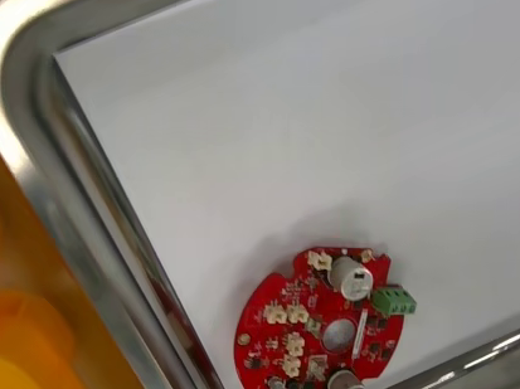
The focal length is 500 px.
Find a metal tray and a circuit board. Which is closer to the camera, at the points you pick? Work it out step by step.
Metal tray: at (19, 90), depth ~ 17.2 cm
Circuit board: at (292, 341), depth ~ 23.2 cm
Depths: 17.2 < 23.2
Answer: metal tray
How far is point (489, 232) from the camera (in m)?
0.25
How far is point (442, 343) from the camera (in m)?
0.27
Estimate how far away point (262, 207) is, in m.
0.22
